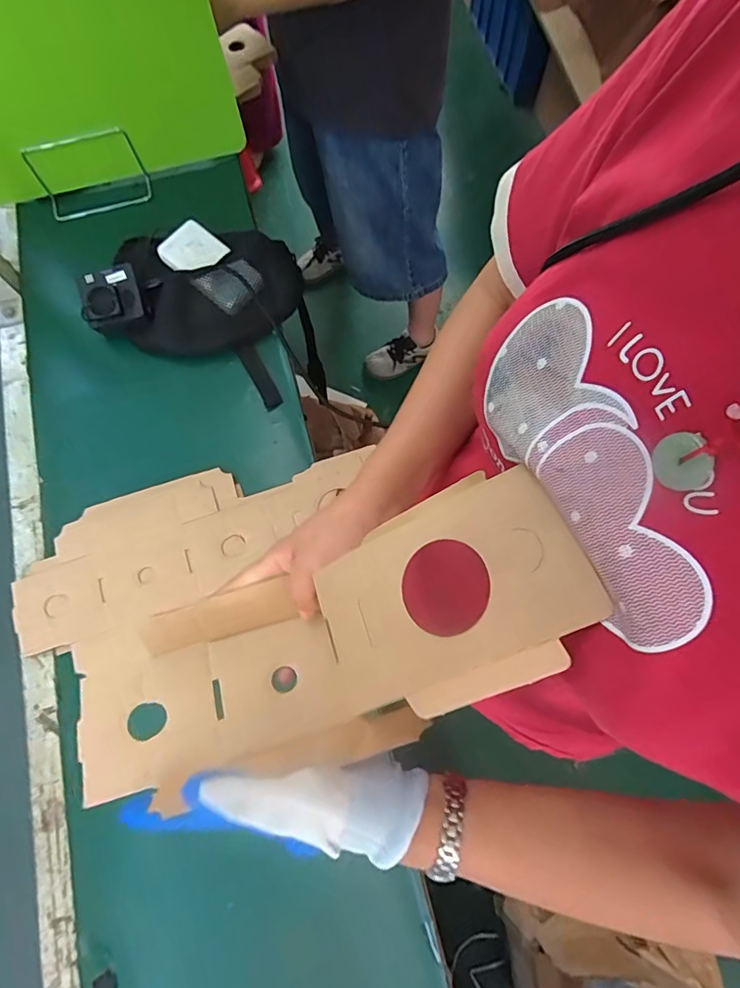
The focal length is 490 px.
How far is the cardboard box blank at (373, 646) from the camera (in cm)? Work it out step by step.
Edge pixels: (77, 756), (595, 569)
Physical size ≈ 36.2 cm
Size in pixels = √((595 - 77)² + (756 - 569)²) = 551 px
Depth = focal length × physical size / size in pixels = 490 × 36.2 / 551 = 32.2 cm
